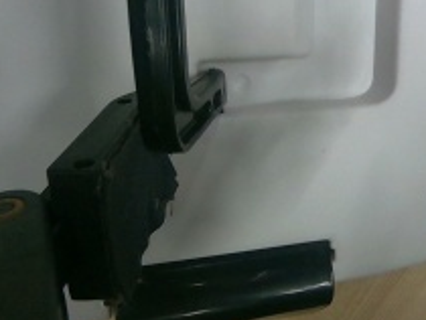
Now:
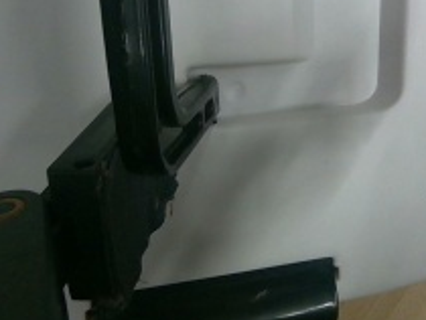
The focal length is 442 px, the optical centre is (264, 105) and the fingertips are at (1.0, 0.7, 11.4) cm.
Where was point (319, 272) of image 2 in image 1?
[316, 253]
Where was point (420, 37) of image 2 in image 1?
[413, 37]
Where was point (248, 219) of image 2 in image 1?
[250, 202]
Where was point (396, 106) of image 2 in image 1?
[390, 100]
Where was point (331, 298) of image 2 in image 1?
[327, 278]
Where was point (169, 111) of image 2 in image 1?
[183, 97]
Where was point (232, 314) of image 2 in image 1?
[234, 291]
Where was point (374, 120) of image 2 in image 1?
[369, 113]
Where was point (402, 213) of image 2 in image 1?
[396, 200]
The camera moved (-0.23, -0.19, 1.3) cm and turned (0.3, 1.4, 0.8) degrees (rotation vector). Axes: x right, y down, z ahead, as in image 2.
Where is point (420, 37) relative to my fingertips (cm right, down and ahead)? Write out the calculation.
In image 1: (413, 37)
Lens distortion: small
With the camera's turn undone = (413, 37) rotated by (-0.3, -1.4, -0.8) degrees = (400, 38)
Disparity in x = 400 − 420 = -20 px
Pixels from centre = 400 − 264 = 136 px
Depth = (focal length × move right − pixels from centre × move ahead) / disparity = (442 × (-0.23) − 136 × 1.3) / (-20) = (-101.66 − 176.8) / (-20) = -278.46 / (-20) = 13.9 cm
Right of the camera = (x − centre x) × depth / focal length = (420 − 264) × 13.9 / 442 = 4.9 cm
Down from the camera = (y − centre y) × depth / focal length = (37 − 105) × 13.9 / 442 = -2.1 cm
From the fingertips = (right, down, depth) − fingertips = (4.9, -2.1, 13.9) − (1.0, 0.7, 11.4) = (3.9, -2.8, 2.5) cm
Between the fingers? no
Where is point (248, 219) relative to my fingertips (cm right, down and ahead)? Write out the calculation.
In image 1: (250, 202)
Lens distortion: small
With the camera's turn undone = (250, 202) rotated by (-0.3, -1.4, -0.8) degrees = (241, 205)
Disparity in y = 205 − 219 = -14 px
Pixels from centre = 205 − 105 = 100 px
Depth = (focal length × move down − pixels from centre × move ahead) / disparity = (442 × (-0.19) − 100 × 1.3) / (-14) = (-83.98 − 130) / (-14) = -213.98 / (-14) = 15.3 cm
Right of the camera = (x − centre x) × depth / focal length = (248 − 264) × 15.3 / 442 = -0.6 cm
Down from the camera = (y − centre y) × depth / focal length = (219 − 105) × 15.3 / 442 = 3.9 cm
From the fingertips = (right, down, depth) − fingertips = (-0.6, 3.9, 15.3) − (1.0, 0.7, 11.4) = (-1.6, 3.2, 3.9) cm
Between the fingers? no
